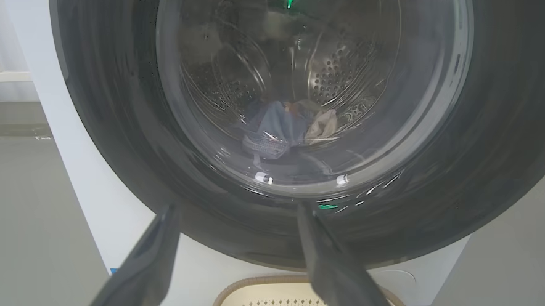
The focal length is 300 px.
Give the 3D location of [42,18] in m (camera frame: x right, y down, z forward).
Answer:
(-0.231, -0.136, 0.277)

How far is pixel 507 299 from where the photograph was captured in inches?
22.76

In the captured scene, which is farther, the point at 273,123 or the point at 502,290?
the point at 502,290

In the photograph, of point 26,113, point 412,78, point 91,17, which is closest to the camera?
point 91,17

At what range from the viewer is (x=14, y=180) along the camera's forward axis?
0.867m

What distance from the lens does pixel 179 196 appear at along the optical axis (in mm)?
362

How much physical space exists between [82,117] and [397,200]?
0.370 meters

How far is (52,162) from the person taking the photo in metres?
0.930

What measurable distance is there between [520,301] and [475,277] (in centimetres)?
7.9

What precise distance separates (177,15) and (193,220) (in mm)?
241

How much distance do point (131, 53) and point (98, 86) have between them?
4.6cm

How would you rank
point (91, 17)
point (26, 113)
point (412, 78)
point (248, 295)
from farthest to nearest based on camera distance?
point (26, 113), point (248, 295), point (412, 78), point (91, 17)

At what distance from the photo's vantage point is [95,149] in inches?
13.90

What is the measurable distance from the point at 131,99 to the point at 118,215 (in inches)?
7.59

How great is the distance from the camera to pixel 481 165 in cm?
34.4

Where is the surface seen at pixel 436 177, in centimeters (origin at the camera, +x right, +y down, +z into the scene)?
(18.5, 2.7, 35.9)

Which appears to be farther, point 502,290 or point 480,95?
point 502,290

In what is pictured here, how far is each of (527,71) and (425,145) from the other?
0.368 feet

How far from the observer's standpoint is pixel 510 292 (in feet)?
1.941

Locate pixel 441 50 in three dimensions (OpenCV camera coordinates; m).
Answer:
(0.171, -0.105, 0.321)

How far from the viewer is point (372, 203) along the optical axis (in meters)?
0.380

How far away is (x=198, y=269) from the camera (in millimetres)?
476

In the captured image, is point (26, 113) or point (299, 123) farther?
point (26, 113)
